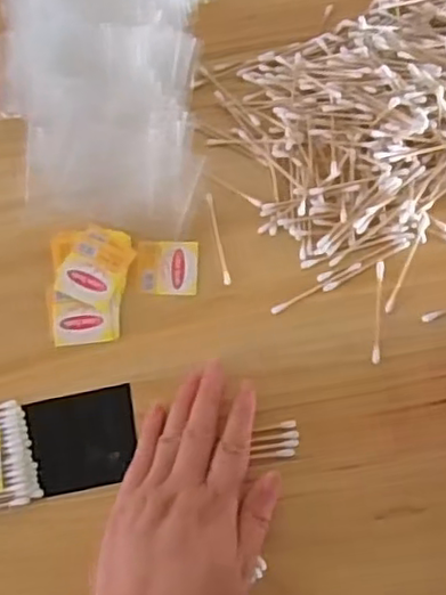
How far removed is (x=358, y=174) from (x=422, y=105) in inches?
2.61

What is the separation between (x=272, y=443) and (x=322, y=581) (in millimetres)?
86

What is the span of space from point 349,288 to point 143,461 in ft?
0.597

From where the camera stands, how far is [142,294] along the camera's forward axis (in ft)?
1.631

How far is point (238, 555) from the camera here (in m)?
0.417

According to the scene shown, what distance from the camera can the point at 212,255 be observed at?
20.00 inches

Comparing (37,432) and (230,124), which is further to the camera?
(230,124)

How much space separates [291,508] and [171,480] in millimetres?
82

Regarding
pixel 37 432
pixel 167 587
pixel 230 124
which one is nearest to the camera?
pixel 167 587

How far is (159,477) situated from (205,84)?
292 millimetres

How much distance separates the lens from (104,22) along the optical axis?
0.538 metres

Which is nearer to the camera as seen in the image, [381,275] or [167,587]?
[167,587]

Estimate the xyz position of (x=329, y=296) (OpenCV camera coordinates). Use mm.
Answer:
(74, -1, 499)

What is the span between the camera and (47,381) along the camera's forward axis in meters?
0.482

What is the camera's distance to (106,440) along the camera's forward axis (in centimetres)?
47.3

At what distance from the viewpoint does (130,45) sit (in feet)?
1.746

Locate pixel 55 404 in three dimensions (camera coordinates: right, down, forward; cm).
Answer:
(-11.2, 7.0, 47.9)

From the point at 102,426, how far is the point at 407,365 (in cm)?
20.8

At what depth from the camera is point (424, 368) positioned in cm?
48.2

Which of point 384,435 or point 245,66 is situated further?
point 245,66

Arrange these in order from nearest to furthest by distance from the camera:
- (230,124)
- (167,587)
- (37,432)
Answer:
(167,587) → (37,432) → (230,124)

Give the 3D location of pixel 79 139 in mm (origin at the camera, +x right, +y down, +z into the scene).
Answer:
(-106, -116, 516)

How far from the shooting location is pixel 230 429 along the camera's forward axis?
44.5cm
